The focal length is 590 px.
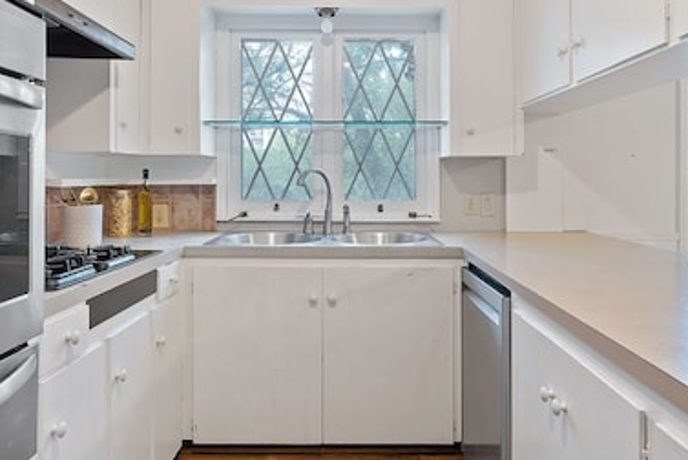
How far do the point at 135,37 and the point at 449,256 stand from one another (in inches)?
62.9

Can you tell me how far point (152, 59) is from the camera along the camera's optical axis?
2.54 m

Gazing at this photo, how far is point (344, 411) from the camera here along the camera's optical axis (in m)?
2.38

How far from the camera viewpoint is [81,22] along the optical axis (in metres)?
1.56

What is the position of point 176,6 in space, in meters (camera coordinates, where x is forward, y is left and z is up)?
(2.51, 0.73, 0.97)

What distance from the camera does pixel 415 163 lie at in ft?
9.50

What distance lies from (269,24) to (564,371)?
224 centimetres

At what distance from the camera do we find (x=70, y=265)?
1.51 meters

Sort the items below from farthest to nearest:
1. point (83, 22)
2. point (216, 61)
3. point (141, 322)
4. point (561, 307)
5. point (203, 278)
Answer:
1. point (216, 61)
2. point (203, 278)
3. point (141, 322)
4. point (83, 22)
5. point (561, 307)

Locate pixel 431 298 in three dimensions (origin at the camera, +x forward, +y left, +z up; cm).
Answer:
(234, -34, -26)

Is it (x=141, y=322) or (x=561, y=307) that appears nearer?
(x=561, y=307)

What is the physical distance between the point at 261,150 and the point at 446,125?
0.91 meters

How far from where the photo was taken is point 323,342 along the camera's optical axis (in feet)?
7.74

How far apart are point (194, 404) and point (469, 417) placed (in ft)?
3.48

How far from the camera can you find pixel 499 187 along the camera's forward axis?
2.85m

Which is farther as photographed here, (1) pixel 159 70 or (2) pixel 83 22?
(1) pixel 159 70

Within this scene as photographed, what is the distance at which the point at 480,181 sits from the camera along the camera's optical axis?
9.37 ft

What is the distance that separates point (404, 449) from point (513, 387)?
0.98m

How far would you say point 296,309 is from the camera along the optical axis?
2.35 m

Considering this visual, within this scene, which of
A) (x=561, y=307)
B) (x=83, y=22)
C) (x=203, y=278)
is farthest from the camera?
(x=203, y=278)

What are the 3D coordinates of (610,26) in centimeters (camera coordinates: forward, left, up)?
(171, -79, 60)

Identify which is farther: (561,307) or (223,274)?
(223,274)

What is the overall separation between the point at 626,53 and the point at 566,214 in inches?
48.8
